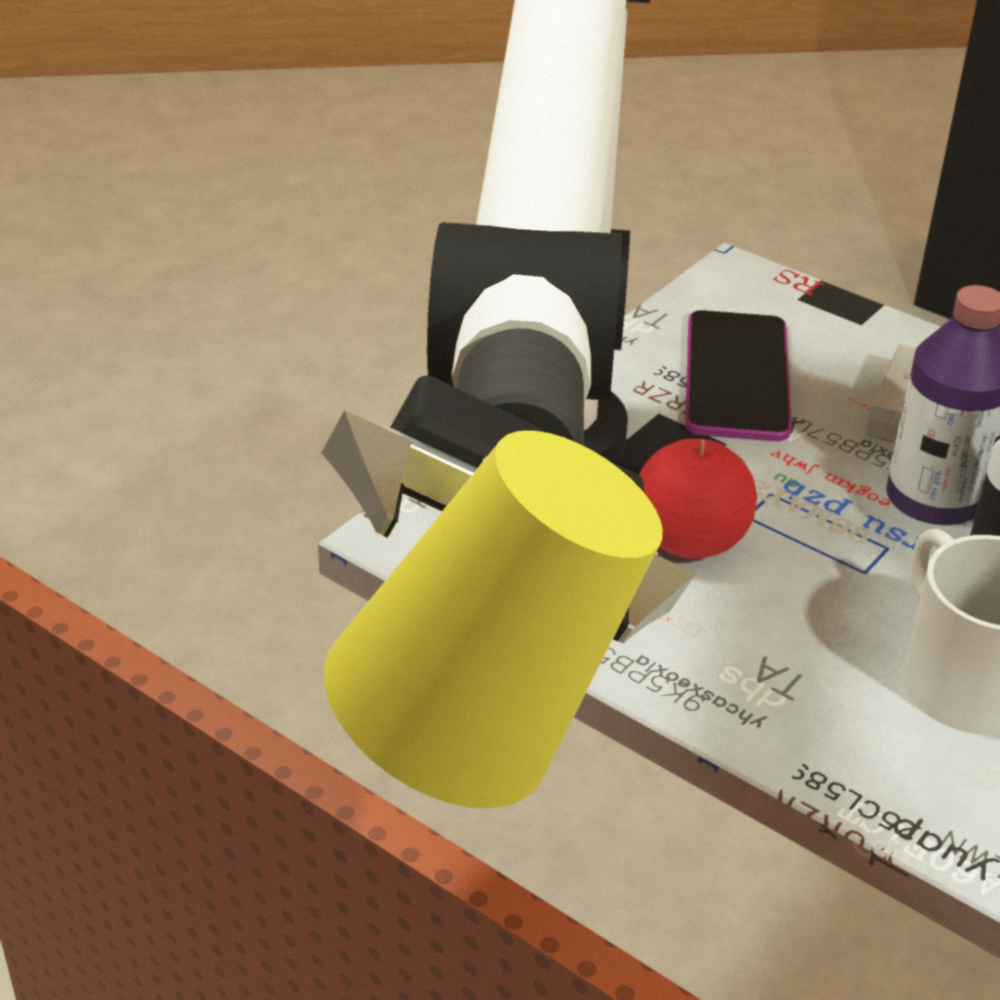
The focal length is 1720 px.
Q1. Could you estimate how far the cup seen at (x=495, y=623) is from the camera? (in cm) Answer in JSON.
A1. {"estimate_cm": 56.5}

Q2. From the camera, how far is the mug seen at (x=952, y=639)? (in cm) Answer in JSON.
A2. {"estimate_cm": 97.2}

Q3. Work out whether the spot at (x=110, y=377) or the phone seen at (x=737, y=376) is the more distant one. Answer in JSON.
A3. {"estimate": "spot at (x=110, y=377)"}

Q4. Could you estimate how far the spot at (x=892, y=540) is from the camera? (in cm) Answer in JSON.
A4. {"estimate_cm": 113.8}

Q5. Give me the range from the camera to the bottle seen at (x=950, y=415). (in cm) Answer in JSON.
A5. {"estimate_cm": 109.7}

